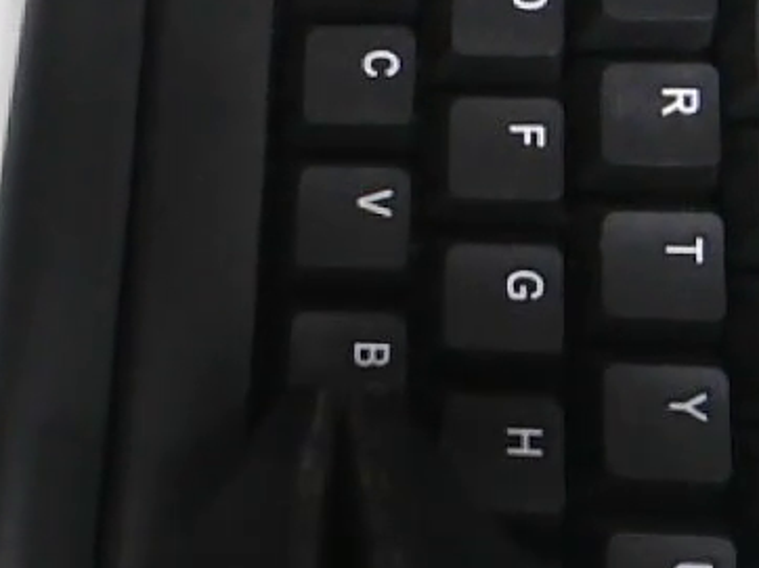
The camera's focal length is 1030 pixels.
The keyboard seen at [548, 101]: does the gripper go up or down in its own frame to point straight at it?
Up.

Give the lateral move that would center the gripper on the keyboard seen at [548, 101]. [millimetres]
27 mm right.

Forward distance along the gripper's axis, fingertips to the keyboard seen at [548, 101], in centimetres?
2.9 cm.

